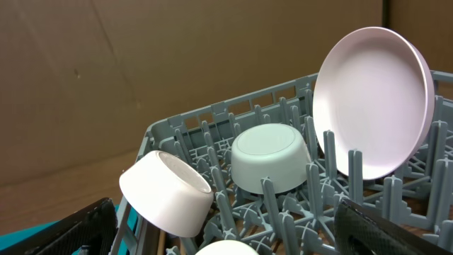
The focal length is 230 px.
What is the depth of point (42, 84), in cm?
53.6
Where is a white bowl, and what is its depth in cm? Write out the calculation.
Position in the image: (270, 151)
Edges: (231, 158), (310, 158)
Span in the image = 310 - 231 = 79 px
Actual span ≈ 10.2 cm
Distance from the camera = focal length * actual span / span in the image = 230 * 10.2 / 79 = 29.7 cm
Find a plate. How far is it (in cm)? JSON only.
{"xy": [373, 98], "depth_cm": 28.9}
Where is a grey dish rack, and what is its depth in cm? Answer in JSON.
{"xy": [290, 224], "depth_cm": 20.3}
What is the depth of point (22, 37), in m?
0.492
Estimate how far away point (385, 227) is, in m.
0.068
